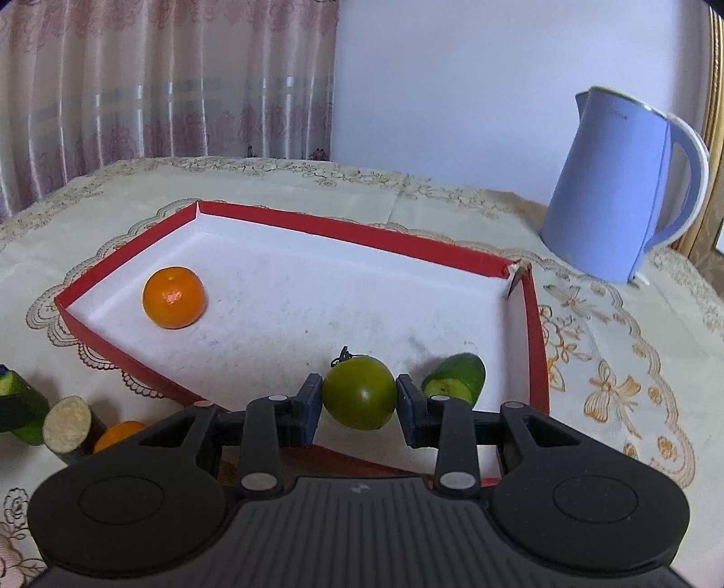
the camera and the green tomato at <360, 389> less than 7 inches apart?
yes
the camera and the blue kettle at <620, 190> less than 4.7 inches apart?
no
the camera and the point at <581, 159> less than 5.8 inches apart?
no
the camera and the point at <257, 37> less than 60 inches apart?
yes
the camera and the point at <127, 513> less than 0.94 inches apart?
no
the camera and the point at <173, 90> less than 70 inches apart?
yes
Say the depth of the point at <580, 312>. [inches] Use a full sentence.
The camera sees the point at <580, 312> at a depth of 10.9 inches.
